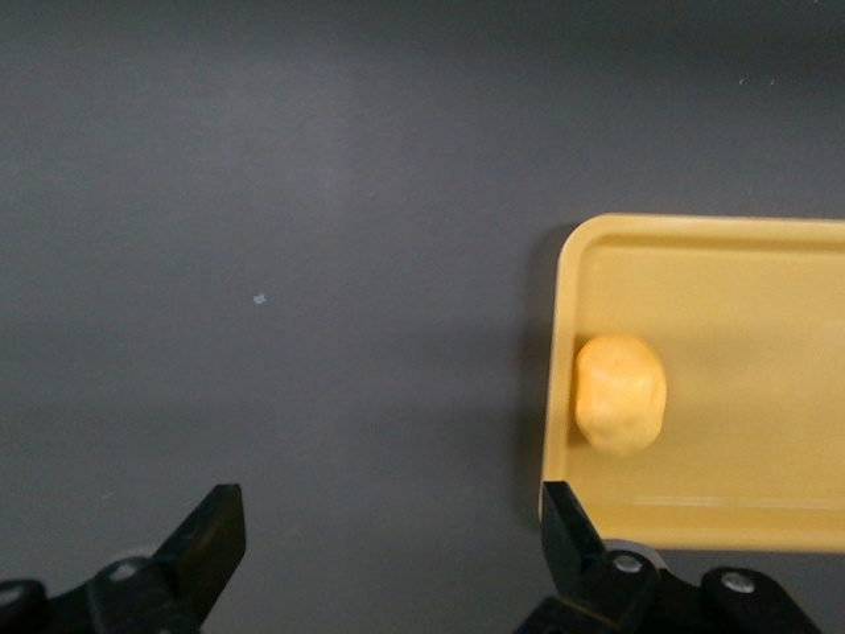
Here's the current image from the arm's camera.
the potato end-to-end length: 91 millimetres.
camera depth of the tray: 406 millimetres.
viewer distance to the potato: 366 millimetres.
